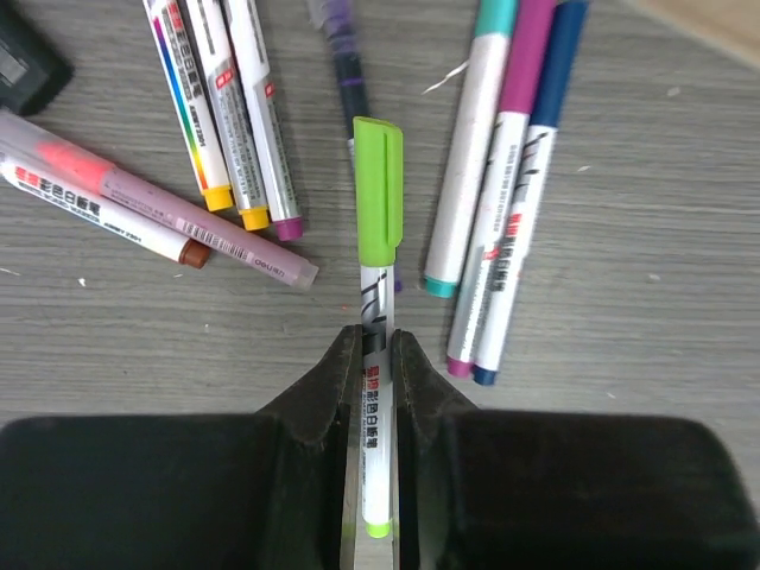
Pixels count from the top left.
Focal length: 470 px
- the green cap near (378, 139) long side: 4 cm.
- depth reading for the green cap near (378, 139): 12 cm.
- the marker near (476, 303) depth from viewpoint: 18 cm.
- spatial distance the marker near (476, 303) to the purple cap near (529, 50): 9 cm.
